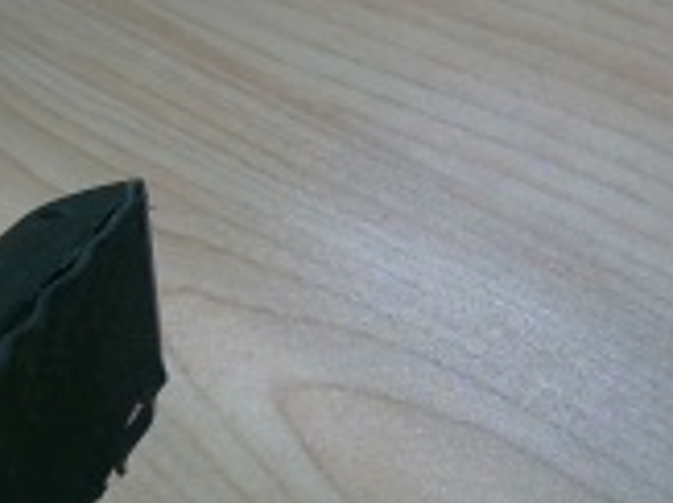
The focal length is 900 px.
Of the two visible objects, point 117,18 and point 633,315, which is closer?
point 633,315

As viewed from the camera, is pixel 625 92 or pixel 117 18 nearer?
pixel 625 92

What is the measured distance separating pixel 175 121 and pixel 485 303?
0.225 feet

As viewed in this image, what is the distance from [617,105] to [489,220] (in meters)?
0.032

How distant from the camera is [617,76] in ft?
0.513

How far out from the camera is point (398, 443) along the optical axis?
0.145 meters

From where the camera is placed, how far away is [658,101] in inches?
6.02

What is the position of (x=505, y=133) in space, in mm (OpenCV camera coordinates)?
(30, -21, 157)

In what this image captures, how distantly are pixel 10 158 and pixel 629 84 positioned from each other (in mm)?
117

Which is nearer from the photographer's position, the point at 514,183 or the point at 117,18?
the point at 514,183

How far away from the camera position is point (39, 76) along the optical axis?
18.4 cm

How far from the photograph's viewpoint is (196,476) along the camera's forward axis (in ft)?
0.493

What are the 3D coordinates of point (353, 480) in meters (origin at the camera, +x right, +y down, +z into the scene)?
(0.003, 0.035, 0.145)

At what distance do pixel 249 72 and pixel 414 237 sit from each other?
0.047 metres

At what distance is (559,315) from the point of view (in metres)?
0.145

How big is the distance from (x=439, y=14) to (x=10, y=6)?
0.297 ft

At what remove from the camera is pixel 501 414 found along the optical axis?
142 millimetres

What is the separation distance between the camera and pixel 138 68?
17.9 centimetres

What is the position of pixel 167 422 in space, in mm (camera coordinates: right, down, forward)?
(-27, 28, 154)

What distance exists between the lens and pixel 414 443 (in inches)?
5.67

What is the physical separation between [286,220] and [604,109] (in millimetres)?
60
